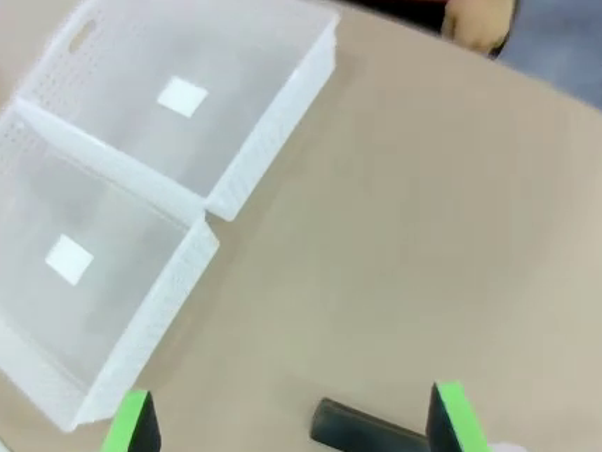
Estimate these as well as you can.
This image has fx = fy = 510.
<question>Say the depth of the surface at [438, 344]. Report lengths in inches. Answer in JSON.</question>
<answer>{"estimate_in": 15.7}</answer>
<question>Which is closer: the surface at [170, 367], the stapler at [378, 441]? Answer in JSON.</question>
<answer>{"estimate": "stapler at [378, 441]"}</answer>
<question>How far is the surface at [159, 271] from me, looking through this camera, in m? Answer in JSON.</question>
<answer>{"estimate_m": 0.462}</answer>
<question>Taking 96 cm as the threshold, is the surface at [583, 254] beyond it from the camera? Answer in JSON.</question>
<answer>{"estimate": false}</answer>
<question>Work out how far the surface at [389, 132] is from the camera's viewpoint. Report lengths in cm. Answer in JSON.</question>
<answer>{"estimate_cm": 46.8}</answer>
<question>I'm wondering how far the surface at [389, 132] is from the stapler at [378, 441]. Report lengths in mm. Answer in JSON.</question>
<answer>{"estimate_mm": 274}</answer>
